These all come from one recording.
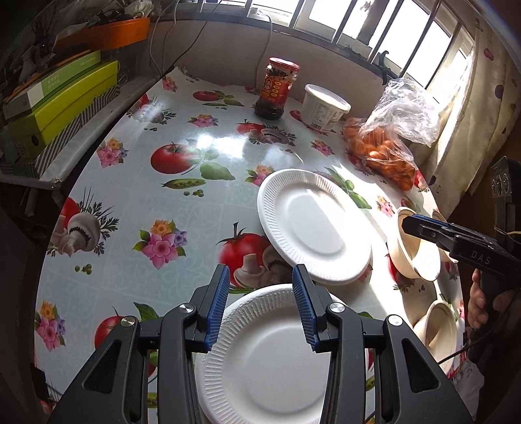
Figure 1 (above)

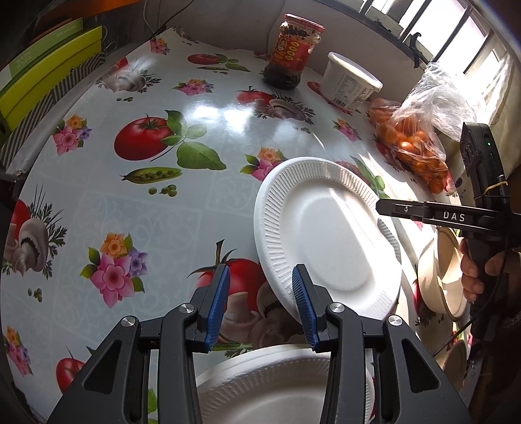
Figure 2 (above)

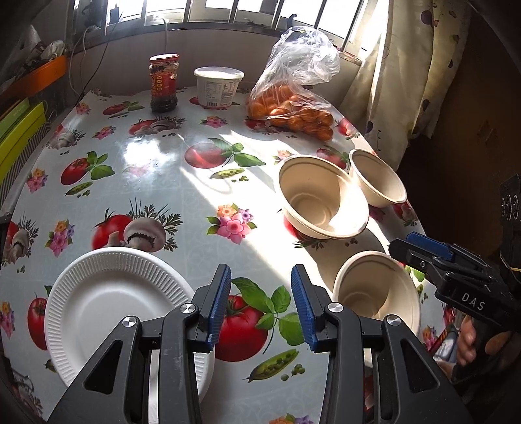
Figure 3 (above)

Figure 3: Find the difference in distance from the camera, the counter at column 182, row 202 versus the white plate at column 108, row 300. The range offset of the counter at column 182, row 202 beyond the white plate at column 108, row 300 is 3.8 in.
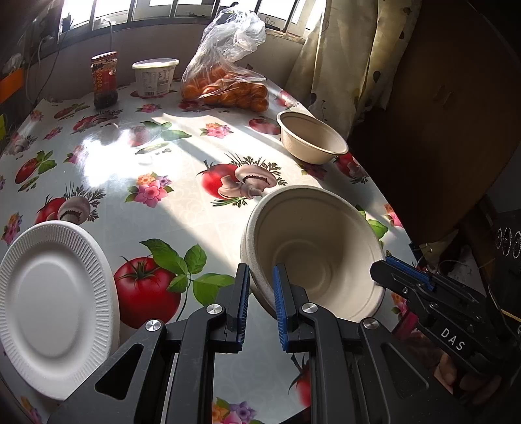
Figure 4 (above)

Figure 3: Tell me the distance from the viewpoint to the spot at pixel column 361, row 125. The spot at pixel column 361, row 125 sits 26.3 in from the camera.
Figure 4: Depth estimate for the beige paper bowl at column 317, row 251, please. The distance from the camera to the beige paper bowl at column 317, row 251 comes out to 7.9 in.
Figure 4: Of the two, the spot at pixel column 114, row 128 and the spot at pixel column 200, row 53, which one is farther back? Between the spot at pixel column 114, row 128 and the spot at pixel column 200, row 53, the object deeper in the scene is the spot at pixel column 200, row 53.
